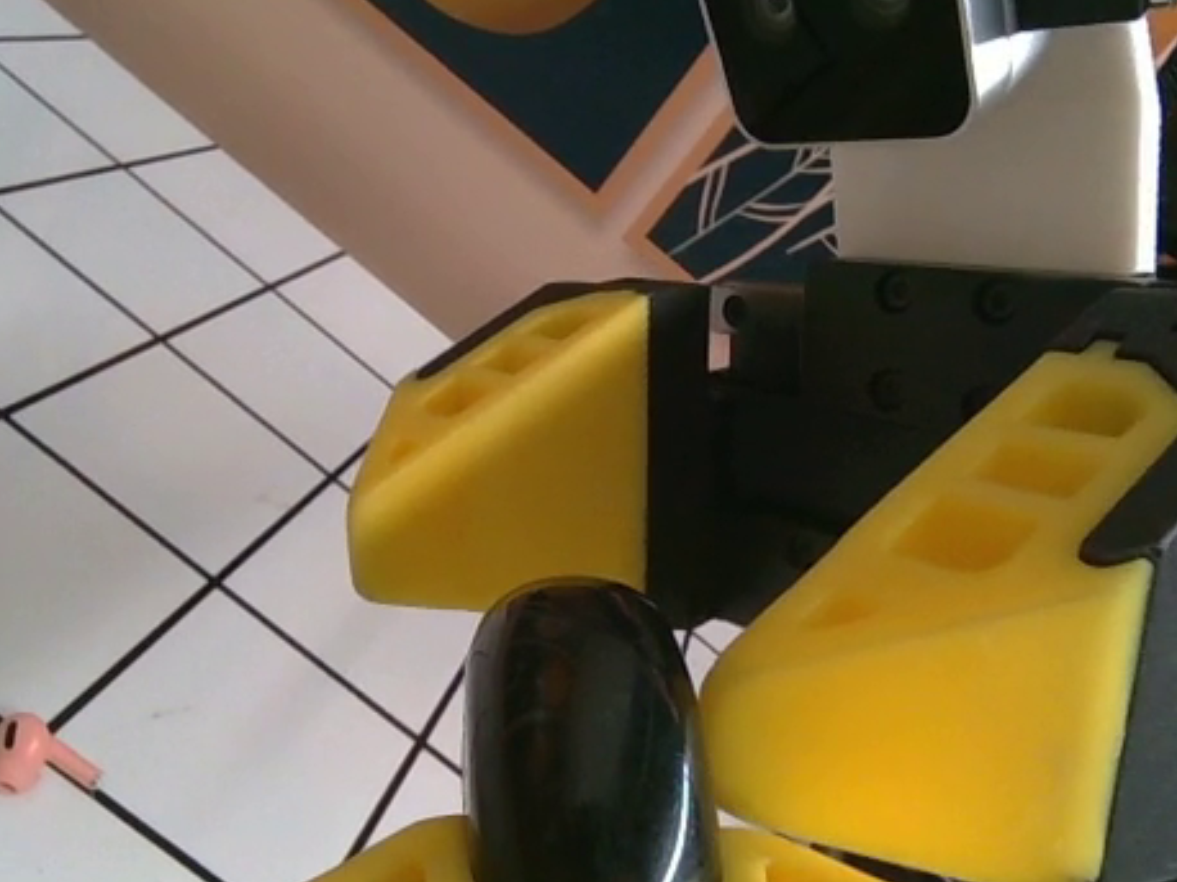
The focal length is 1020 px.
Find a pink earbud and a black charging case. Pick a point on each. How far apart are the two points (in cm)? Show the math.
Pink earbud: pixel (34, 757), depth ≈ 28.7 cm
Black charging case: pixel (587, 855), depth ≈ 7.2 cm
Offset in the image plane ≈ 16.3 cm
Depth offset = 28.7 − 7.2 = 21.5 cm
Distance = √(offset in the image plane² + depth offset²) = √(16.3² + 21.5²) = 27.0 cm
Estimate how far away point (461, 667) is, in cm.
44.1
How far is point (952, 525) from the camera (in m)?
0.099
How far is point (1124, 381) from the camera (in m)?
0.108
